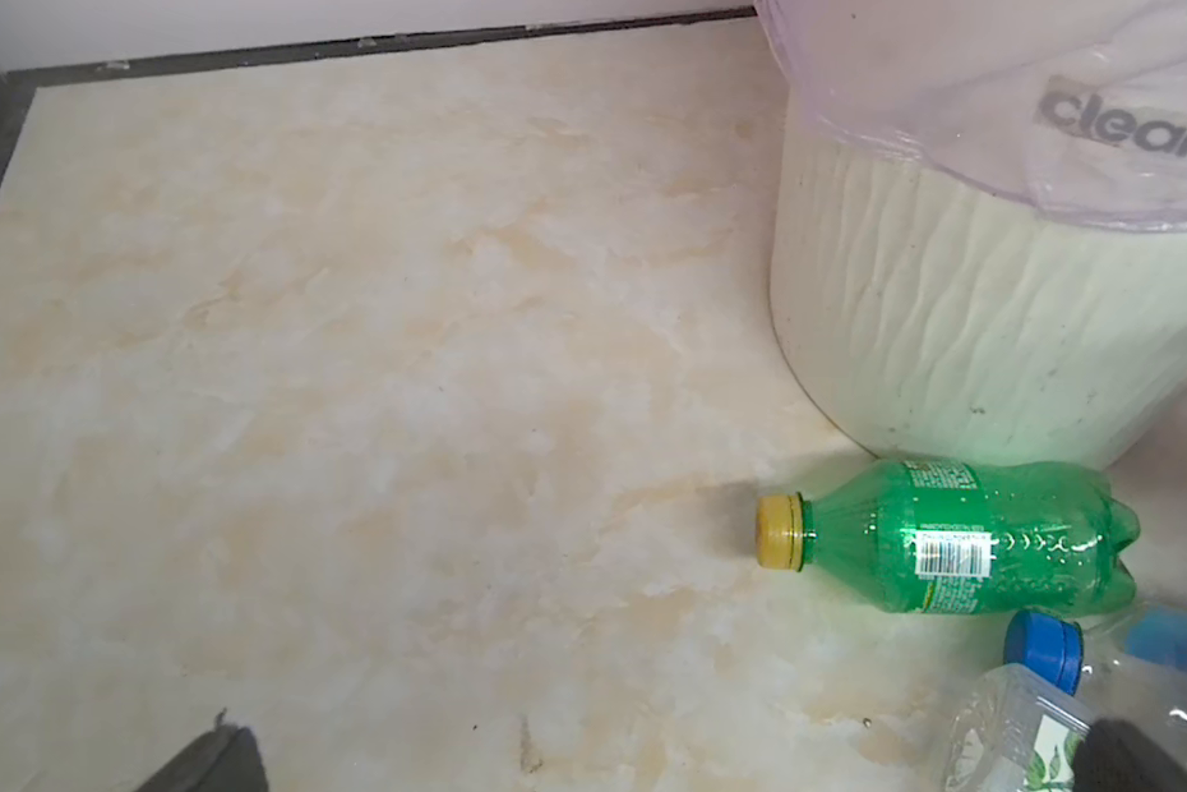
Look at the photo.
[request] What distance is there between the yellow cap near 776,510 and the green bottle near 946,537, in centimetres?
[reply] 7.0 centimetres
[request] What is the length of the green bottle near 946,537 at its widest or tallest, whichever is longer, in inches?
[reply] 6.3 inches
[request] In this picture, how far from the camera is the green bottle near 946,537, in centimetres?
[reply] 35.4 centimetres
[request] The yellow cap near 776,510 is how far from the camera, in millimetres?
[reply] 373 millimetres
